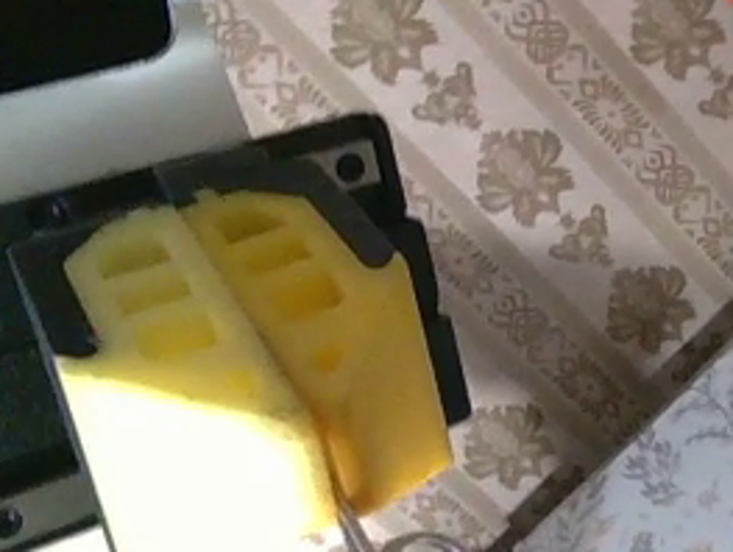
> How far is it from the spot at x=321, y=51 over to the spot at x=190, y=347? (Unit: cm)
55.4
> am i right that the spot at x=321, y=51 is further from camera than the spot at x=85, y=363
yes
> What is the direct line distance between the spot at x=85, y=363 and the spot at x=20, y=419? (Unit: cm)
5.9
